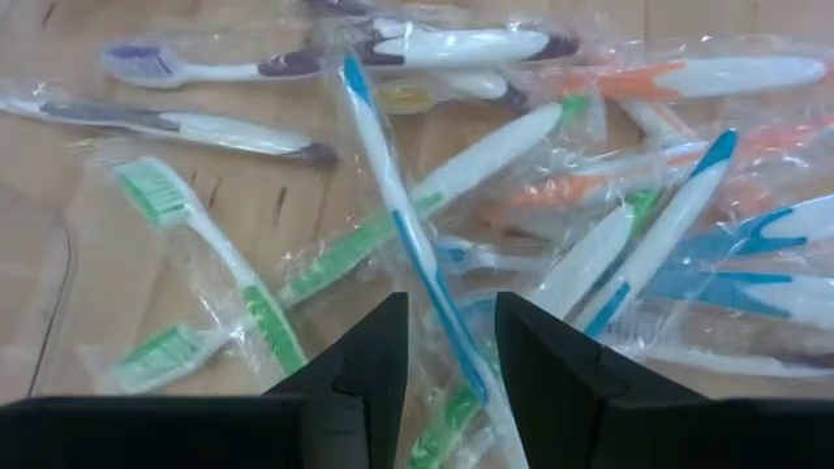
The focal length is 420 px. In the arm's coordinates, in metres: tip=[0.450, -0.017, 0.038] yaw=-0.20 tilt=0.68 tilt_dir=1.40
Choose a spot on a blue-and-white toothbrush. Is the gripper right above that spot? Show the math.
Blue-and-white toothbrush: at (411, 241)
Where the gripper would land: (454, 323)
Offset right in the image: about -0.013 m
Offset up in the image: about 0.024 m
Image right, in the arm's axes = (cos(yaw), sin(yaw)) = (cos(-0.20), sin(-0.20)) = (0.980, -0.199)
Image up, in the arm's axes = (-sin(yaw), cos(yaw)) = (0.199, 0.980)
Move = offset right * image right + offset up * image up = -0.013 * (0.980, -0.199) + 0.024 * (0.199, 0.980) = (-0.008, 0.026) m
Goal = tip + move = (0.450, -0.017) + (-0.008, 0.026) = (0.442, 0.009) m
Length of the move = sqrt((-0.008)^2 + 0.026^2) = 0.027 m
Lined up (within 0.02 m)? 0.027 >= 0.02, so no
